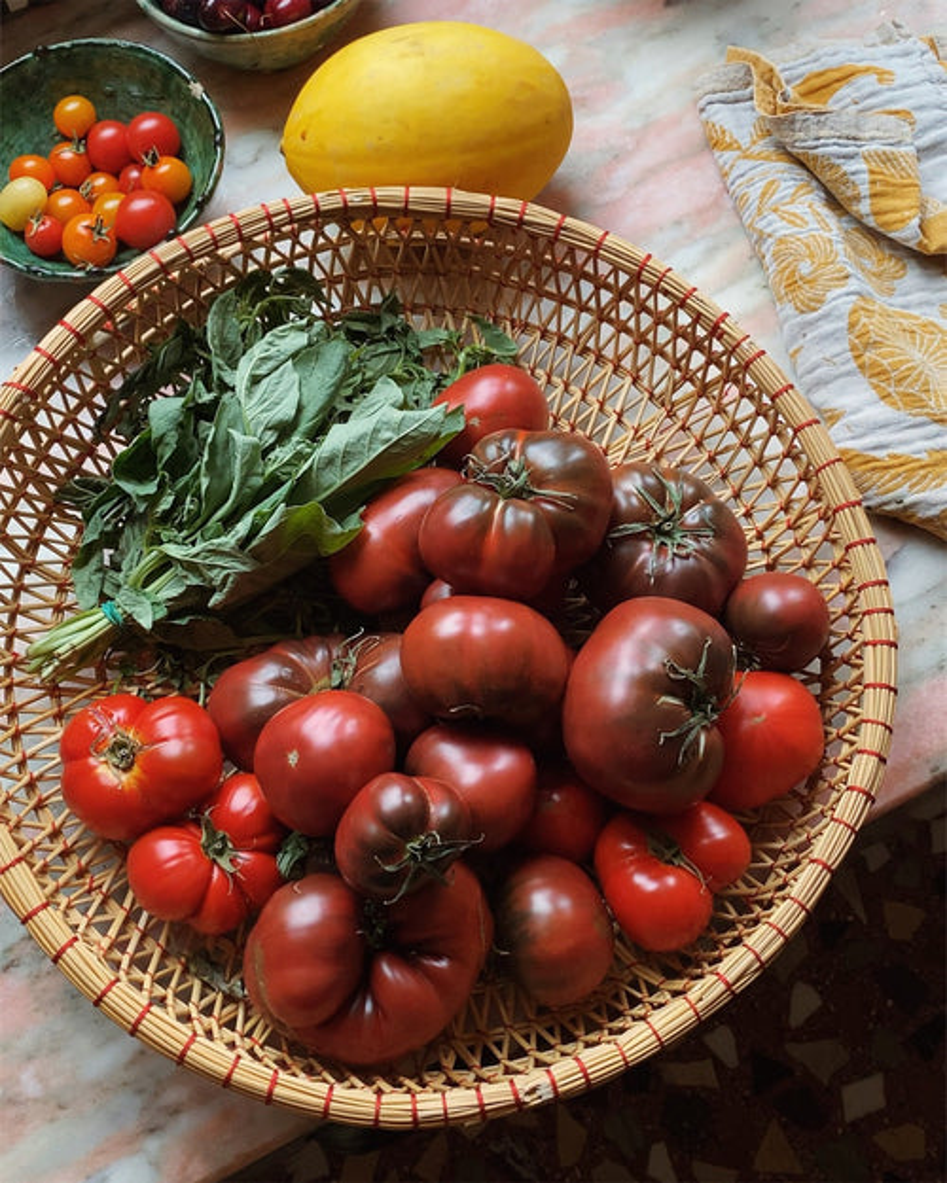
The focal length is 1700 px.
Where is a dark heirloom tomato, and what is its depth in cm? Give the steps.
Position in the image: (368, 964)
Edge pixels: (247, 985), (489, 943)
Size in pixels = √((489 - 247)² + (985 - 943)²) = 246 px
Physical size ≈ 11.5 cm
Distance from the camera = focal length · physical size / size in pixels = 1700 · 11.5 / 246 = 79.5 cm
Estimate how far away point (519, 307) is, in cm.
103.2
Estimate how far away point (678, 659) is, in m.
0.797
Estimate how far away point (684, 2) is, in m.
1.182
